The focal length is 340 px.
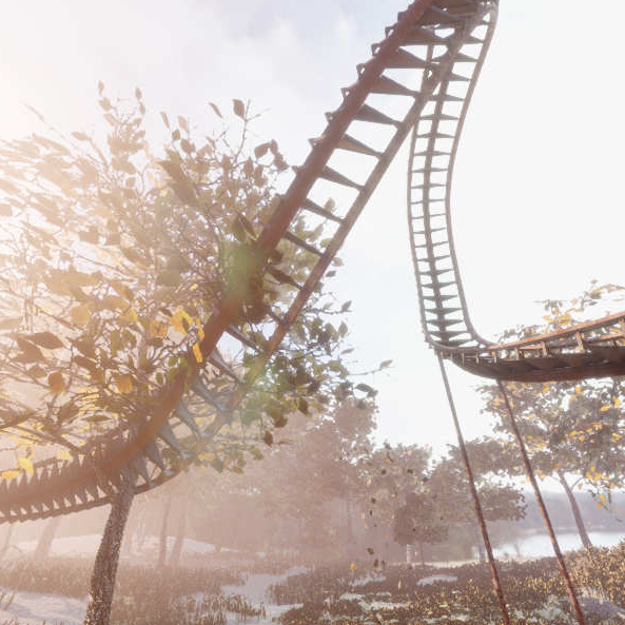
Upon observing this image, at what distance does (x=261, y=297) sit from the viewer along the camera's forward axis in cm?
803

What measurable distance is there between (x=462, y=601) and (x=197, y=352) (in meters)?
32.9

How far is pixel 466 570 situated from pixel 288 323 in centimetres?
5093

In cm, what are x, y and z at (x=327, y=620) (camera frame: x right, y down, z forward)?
(99, 2117, 2294)

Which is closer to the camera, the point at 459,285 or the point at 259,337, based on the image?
the point at 259,337

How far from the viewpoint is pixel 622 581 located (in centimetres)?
3058

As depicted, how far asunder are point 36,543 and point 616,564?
4310 inches

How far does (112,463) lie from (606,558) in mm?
49899

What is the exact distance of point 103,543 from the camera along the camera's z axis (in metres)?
9.47

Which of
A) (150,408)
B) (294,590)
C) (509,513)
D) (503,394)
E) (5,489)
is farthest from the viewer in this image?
(509,513)

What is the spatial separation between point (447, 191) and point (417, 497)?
1738 inches

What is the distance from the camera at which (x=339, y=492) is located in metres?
53.8

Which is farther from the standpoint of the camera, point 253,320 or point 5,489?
point 5,489

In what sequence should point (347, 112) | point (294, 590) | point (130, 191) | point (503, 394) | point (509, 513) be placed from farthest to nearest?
point (509, 513), point (294, 590), point (503, 394), point (130, 191), point (347, 112)

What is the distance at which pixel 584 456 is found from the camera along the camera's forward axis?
50939 millimetres

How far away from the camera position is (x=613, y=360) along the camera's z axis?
302 inches

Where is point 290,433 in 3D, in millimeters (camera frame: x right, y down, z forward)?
(-5255, 28427, 78701)

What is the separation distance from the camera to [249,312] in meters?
8.48

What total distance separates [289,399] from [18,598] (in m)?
25.0

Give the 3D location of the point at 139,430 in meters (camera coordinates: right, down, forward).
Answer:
(-4.97, 3.39, 9.66)

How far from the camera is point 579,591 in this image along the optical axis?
2937 centimetres

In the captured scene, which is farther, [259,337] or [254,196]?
[254,196]

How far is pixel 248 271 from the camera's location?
752cm
